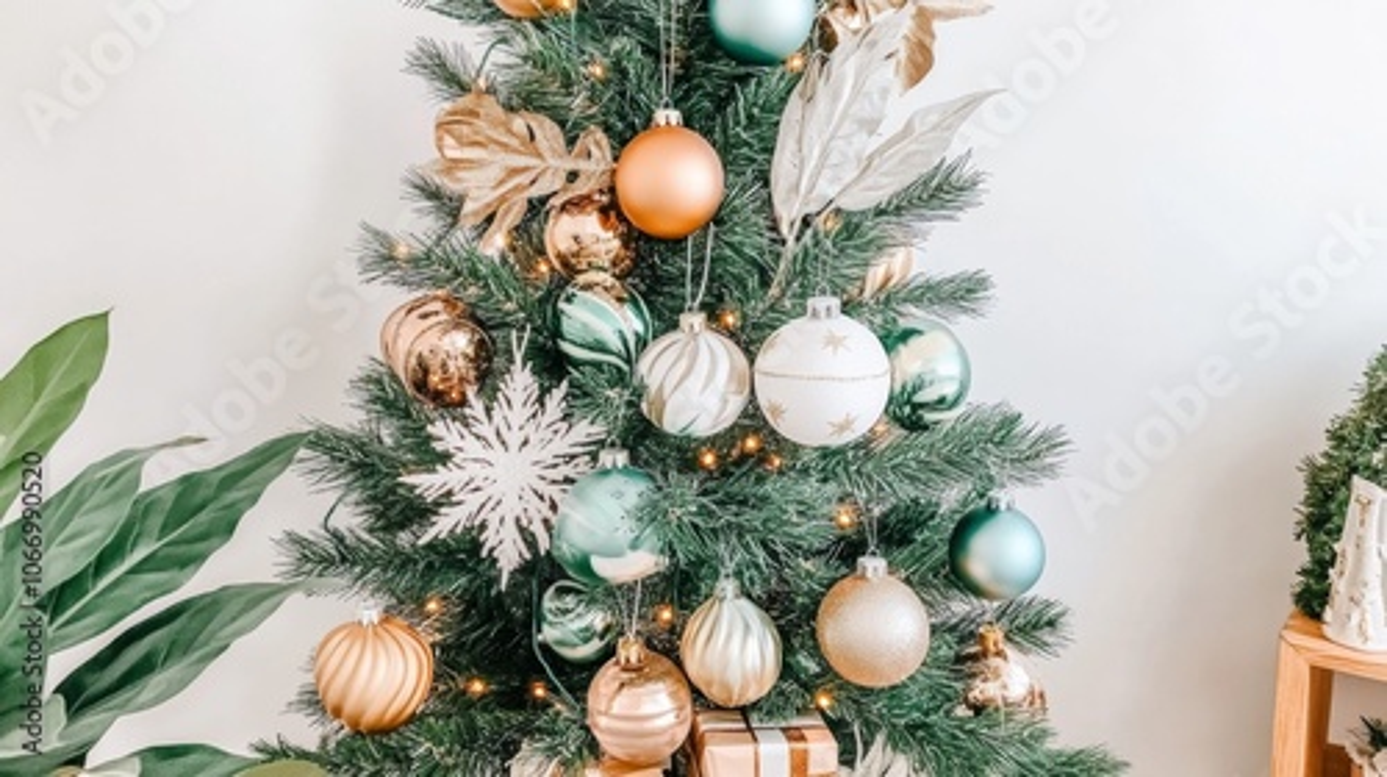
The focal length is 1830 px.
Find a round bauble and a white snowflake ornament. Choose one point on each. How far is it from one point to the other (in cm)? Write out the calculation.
Round bauble: at (822, 378), depth ≈ 100.4 cm
White snowflake ornament: at (509, 467), depth ≈ 107.1 cm
Difference across the image ≈ 18.6 cm
Depth difference = 107.1 - 100.4 = 6.7 cm
Distance = √(difference across the image² + depth difference²) = √(18.6² + 6.7²) = 19.8 cm
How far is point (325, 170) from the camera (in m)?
1.370
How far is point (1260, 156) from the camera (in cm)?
131.5
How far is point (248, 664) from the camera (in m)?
1.436
